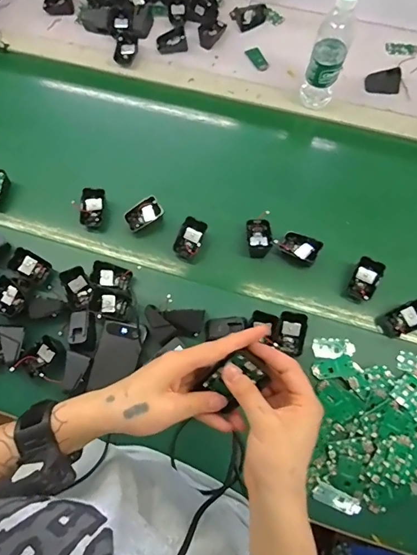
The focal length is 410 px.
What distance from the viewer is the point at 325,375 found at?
0.675 meters

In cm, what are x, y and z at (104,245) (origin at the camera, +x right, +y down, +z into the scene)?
(-19.5, -6.0, 75.9)

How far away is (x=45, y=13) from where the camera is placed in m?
0.926

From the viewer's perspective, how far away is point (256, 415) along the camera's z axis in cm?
35.7

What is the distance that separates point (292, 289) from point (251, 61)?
0.517 meters

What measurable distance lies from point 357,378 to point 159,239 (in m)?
0.412

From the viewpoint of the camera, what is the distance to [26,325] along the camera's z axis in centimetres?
68.4

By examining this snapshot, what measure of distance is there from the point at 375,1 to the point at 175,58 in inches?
18.75

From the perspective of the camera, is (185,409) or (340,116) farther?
(340,116)

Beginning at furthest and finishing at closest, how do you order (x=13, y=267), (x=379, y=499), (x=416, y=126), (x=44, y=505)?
(x=416, y=126)
(x=13, y=267)
(x=379, y=499)
(x=44, y=505)

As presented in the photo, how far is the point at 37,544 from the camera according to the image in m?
0.247

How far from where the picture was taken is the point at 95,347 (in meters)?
0.684

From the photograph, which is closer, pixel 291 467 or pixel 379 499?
pixel 291 467

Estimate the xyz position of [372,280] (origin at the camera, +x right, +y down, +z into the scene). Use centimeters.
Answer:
(27.7, 0.4, 71.4)

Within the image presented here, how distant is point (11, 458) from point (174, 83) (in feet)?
2.581

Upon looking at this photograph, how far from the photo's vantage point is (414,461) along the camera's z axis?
2.054 ft

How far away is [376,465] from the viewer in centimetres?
63.3

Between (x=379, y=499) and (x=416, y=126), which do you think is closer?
(x=379, y=499)

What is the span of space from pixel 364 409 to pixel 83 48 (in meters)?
0.917

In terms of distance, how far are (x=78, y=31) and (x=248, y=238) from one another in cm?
63.0

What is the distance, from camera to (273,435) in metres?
0.351

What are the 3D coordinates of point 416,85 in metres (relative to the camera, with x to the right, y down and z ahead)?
(0.433, -0.403, 0.869)

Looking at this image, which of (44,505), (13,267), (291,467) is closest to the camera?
(44,505)
